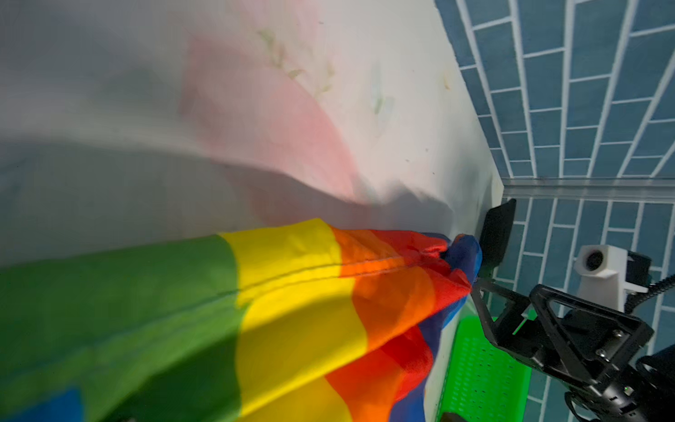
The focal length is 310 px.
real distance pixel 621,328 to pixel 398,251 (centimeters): 21.4
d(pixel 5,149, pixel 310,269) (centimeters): 10.9
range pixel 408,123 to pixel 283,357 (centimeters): 22.9
